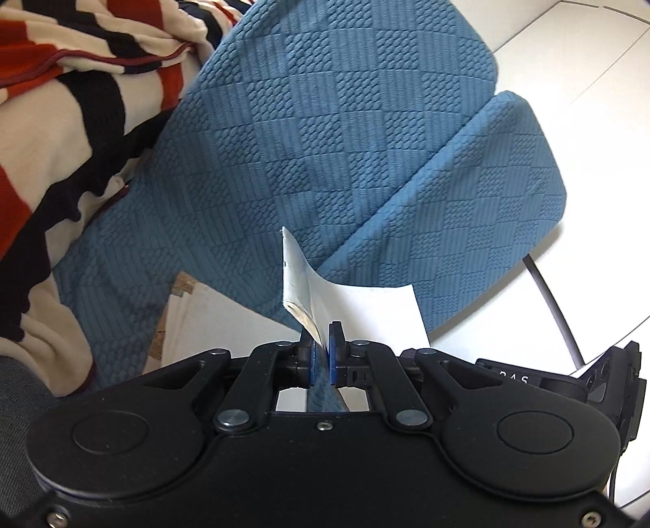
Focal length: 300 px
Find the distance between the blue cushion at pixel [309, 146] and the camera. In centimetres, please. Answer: 43.2 cm.
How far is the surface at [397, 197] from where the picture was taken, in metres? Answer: 0.475 m.
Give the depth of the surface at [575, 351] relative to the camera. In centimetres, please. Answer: 48.5 cm.
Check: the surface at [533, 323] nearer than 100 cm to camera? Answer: Yes.
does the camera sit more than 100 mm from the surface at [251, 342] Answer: Yes.
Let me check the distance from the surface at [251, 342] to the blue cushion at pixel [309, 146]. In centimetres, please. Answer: 29.1 cm.
